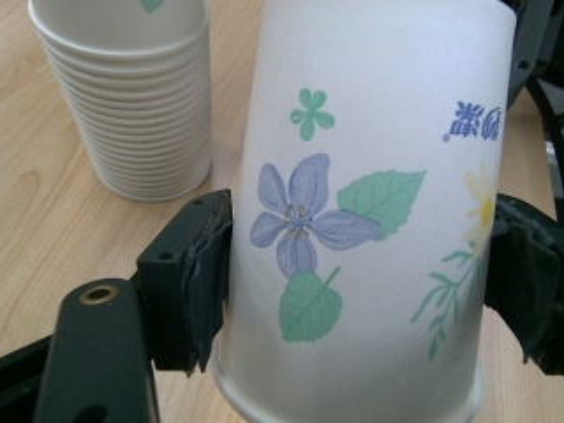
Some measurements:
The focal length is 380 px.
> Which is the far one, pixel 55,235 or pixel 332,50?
Pixel 55,235
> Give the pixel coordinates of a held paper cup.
363,203
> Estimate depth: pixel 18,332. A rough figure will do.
19 cm
